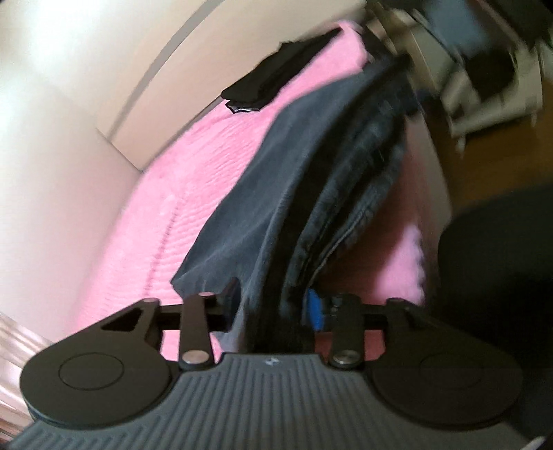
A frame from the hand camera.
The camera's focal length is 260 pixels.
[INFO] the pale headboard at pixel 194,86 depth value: 910 millimeters
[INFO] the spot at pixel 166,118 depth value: 1053 millimeters
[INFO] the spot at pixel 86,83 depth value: 929 millimeters
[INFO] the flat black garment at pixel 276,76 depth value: 566 millimeters
